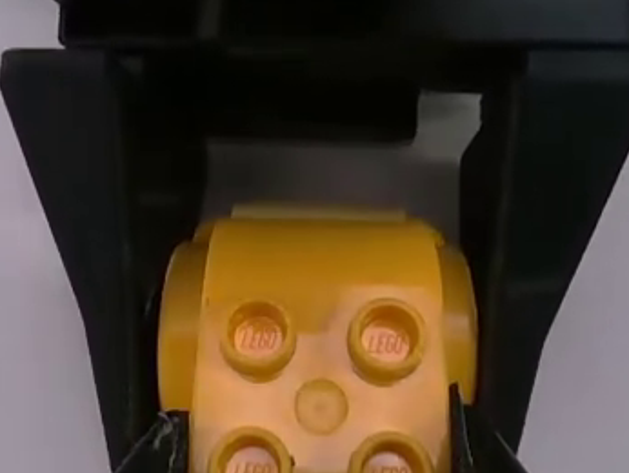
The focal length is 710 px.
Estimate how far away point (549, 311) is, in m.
0.110
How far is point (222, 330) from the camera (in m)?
0.093
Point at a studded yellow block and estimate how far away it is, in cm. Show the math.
Location: (322, 452)
Opposite edges: (188, 416), (449, 416)
Apparent size = 449 - 188 = 261 px
Actual size ≈ 3.3 cm
Distance from the camera = focal length · actual size / apparent size = 710 · 3.3 / 261 = 9.0 cm
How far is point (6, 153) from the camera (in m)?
0.176
